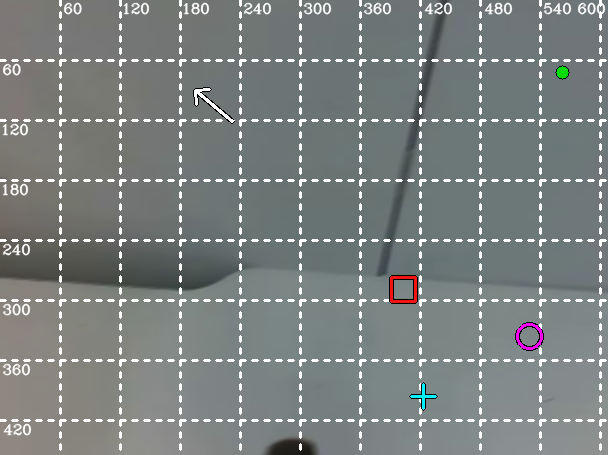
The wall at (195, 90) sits 53.7 cm from the camera.
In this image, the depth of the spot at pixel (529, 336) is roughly 67.0 cm.
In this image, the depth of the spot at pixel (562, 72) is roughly 51.1 cm.
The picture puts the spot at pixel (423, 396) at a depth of 62.2 cm.
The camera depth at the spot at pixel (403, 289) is 69.6 cm.
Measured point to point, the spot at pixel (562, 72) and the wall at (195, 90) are 23.1 cm apart.
